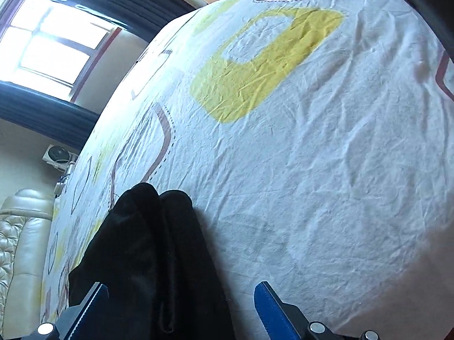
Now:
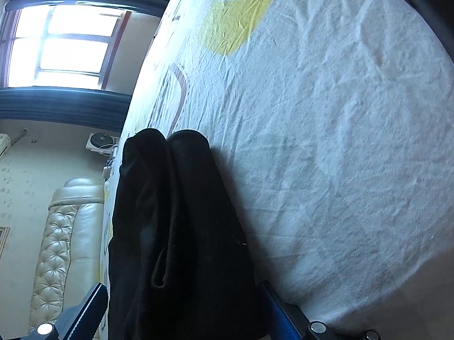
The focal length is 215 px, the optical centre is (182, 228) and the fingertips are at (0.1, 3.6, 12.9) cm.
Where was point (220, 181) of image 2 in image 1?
[204, 244]
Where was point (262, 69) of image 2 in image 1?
[254, 153]
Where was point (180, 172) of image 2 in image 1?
[174, 232]
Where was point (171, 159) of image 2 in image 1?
[166, 219]
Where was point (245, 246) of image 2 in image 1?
[224, 299]
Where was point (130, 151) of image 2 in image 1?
[129, 204]
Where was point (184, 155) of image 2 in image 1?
[178, 217]
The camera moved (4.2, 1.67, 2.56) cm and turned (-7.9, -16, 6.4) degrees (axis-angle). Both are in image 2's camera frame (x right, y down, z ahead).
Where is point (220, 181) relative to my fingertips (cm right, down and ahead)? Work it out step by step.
In image 1: (204, 244)
Lens distortion: small
With the camera's turn undone = (204, 244) rotated by (7.9, 16, -6.4) degrees = (268, 208)
Shift in x = 268 - 220 = 48 px
Pixels from centre = 268 - 182 = 86 px
Depth = (focal length × move right - pixels from centre × move ahead) / shift = (215 × 4.2 - 86 × 2.56) / 48 = (903 - 220.16) / 48 = 682.84 / 48 = 14.2 cm
Right of the camera = (x - centre x) × depth / focal length = (220 - 182) × 14.2 / 215 = 2.5 cm
Down from the camera = (y - centre y) × depth / focal length = (181 - 228) × 14.2 / 215 = -3.1 cm
Offset = (right, down, depth) - fingertips = (2.5, -3.1, 14.2) - (0.1, 3.6, 12.9) = (2.4, -6.7, 1.3) cm
Would the fingertips close on that exact spot? no
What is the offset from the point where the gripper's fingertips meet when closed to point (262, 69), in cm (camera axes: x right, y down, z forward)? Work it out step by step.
In image 1: (254, 153)
Lens distortion: too large to triangulate
Depth ≈ 11.5 cm
Right of the camera ≈ 5.7 cm
Down from the camera ≈ -11.5 cm
Offset = (right, down, depth) - fingertips = (5.7, -11.5, 11.5) - (0.1, 3.6, 12.9) = (5.6, -15.1, -1.4) cm
Would the fingertips close on that exact spot? no
